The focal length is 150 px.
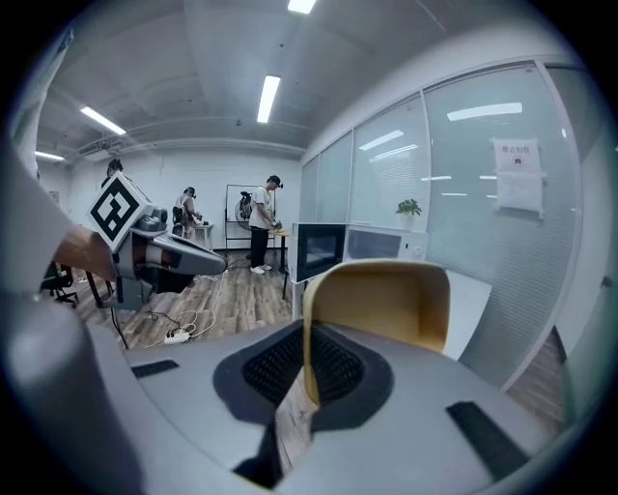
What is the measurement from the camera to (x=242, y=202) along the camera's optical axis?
2.193 meters

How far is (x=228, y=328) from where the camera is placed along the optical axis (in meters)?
1.130

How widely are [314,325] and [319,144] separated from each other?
3230 millimetres

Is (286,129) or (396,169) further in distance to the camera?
(286,129)

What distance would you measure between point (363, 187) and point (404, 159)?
598 mm

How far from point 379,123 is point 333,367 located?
2.116 m

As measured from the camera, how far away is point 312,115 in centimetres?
249.4

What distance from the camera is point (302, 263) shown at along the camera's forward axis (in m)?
0.575

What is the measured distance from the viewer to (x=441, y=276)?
12.9 cm

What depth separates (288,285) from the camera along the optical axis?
2.075 m

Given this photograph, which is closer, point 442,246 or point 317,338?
point 317,338

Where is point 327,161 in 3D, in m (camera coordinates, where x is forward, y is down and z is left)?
(2.366, -1.519, -0.301)

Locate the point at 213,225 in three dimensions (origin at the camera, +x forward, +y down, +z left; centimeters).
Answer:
(302.5, -50.1, 228.0)

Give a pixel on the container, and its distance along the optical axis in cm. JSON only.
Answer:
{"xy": [382, 310], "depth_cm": 14.9}

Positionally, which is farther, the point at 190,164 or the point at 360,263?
the point at 190,164

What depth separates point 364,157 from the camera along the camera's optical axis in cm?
158.6

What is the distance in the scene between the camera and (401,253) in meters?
0.637

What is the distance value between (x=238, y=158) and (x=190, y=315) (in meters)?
3.318
